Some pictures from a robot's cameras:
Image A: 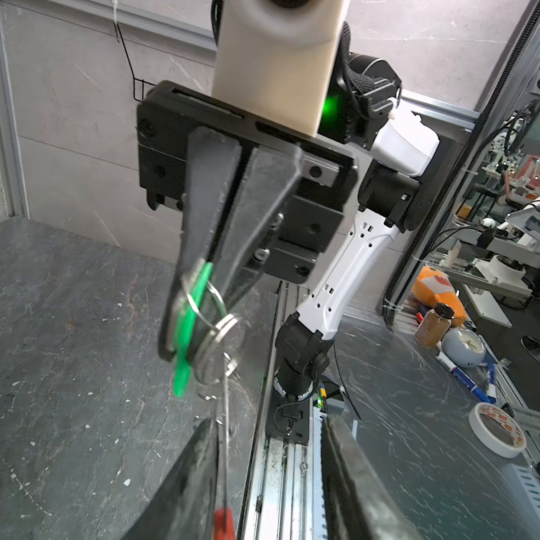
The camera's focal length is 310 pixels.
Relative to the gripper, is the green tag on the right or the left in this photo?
Left.
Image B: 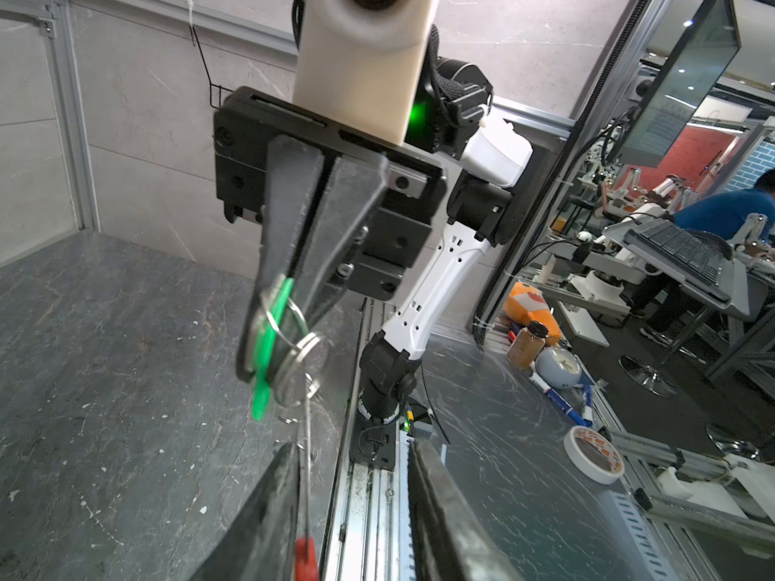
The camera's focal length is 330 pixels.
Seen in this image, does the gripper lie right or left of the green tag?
Right.
